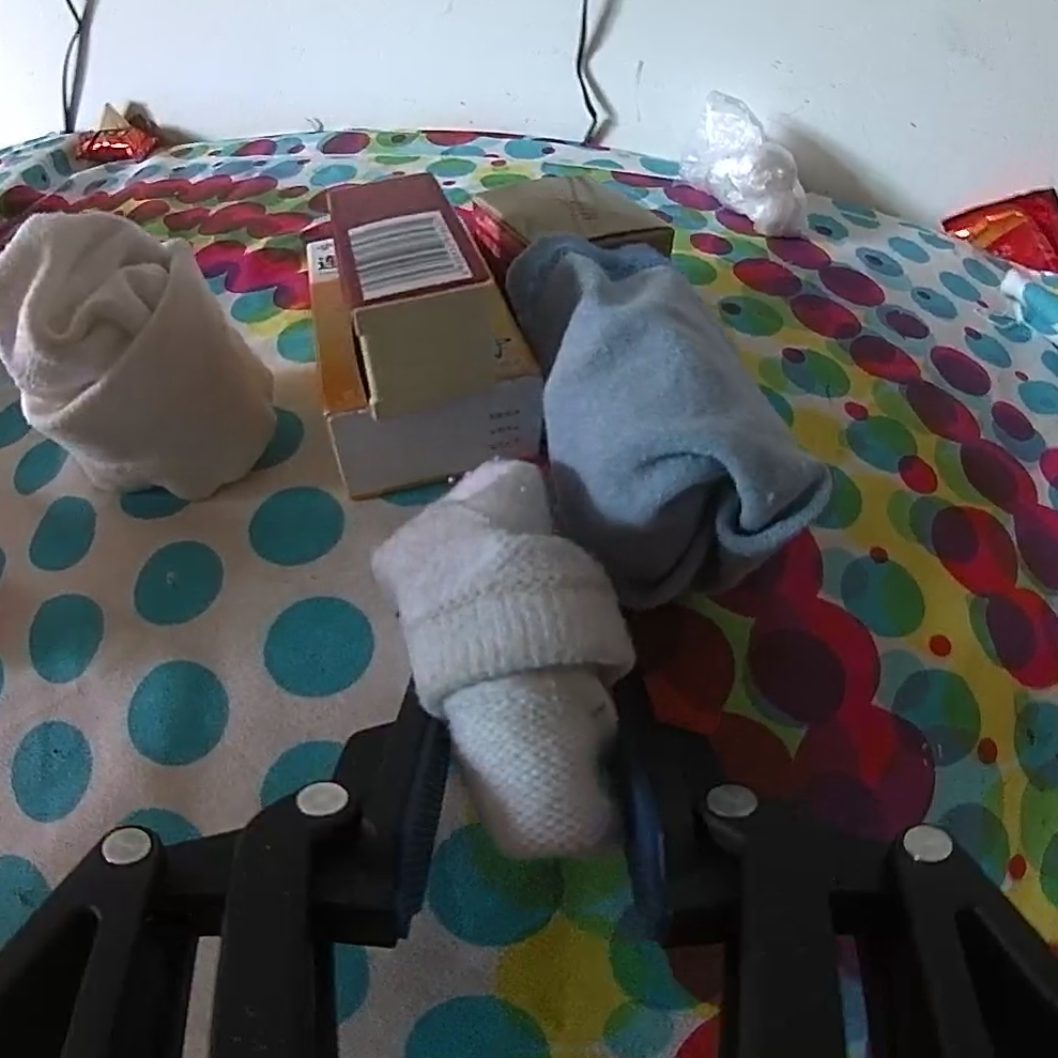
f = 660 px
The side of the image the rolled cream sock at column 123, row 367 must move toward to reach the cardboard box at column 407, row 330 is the right.
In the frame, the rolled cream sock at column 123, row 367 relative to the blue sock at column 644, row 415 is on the left.
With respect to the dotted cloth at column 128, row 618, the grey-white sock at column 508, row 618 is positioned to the right in the frame.
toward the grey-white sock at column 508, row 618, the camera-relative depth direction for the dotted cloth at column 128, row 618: closer
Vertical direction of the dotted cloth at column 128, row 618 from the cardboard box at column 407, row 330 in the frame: down
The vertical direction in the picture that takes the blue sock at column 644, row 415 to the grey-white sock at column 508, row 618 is down.
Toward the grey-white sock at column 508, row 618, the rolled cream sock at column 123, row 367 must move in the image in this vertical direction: down.
